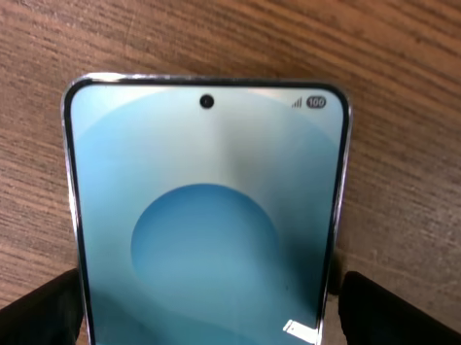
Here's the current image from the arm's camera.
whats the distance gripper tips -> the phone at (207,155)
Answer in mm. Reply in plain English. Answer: Right now, the phone at (207,155) is 42 millimetres from the gripper tips.
